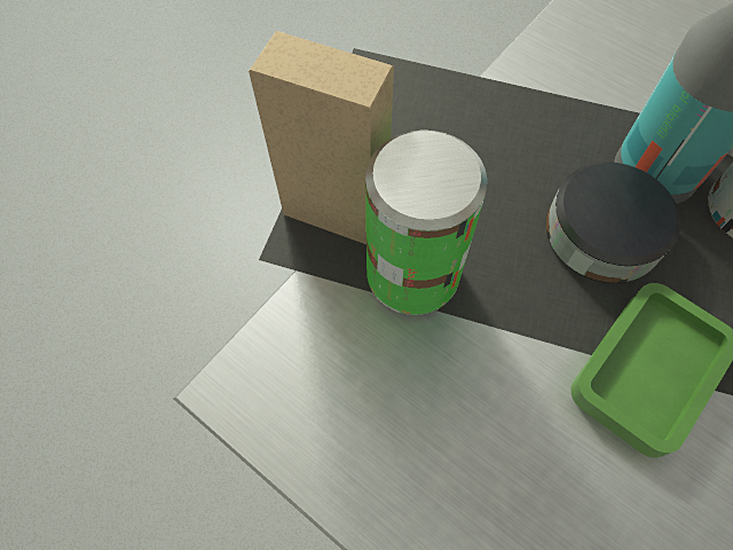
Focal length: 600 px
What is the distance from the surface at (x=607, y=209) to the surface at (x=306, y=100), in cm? 22
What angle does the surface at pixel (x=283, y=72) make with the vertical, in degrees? 89
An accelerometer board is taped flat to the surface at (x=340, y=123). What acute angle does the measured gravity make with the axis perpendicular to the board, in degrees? 90
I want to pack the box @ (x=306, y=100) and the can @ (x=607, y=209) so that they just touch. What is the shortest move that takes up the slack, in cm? 12
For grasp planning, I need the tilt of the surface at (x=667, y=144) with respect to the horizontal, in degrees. 90
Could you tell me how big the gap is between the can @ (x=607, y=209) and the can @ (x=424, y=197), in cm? 7
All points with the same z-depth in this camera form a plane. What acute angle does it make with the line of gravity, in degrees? 64
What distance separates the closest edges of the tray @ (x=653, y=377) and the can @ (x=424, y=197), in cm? 10
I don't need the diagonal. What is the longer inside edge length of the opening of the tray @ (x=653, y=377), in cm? 9
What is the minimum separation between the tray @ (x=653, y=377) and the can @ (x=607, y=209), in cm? 1
